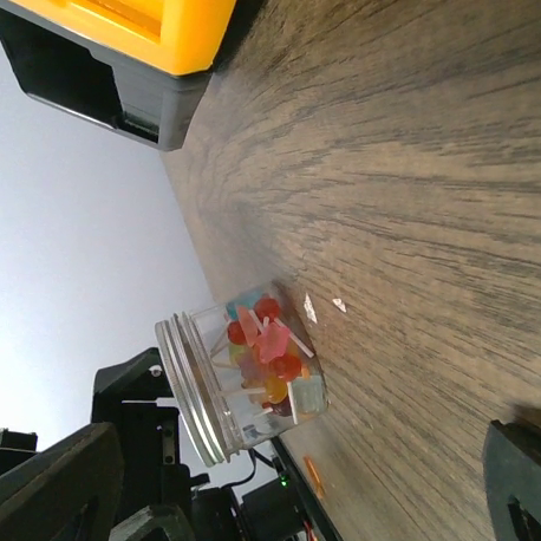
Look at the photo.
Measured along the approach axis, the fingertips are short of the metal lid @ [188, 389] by 10.3 centimetres.
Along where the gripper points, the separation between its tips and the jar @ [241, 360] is 11.8 centimetres.
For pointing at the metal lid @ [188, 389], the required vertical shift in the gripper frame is down.
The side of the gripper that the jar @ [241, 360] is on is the left.
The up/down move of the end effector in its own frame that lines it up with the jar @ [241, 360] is 6.0 centimetres down.
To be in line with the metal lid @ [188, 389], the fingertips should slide 5.3 centimetres left.
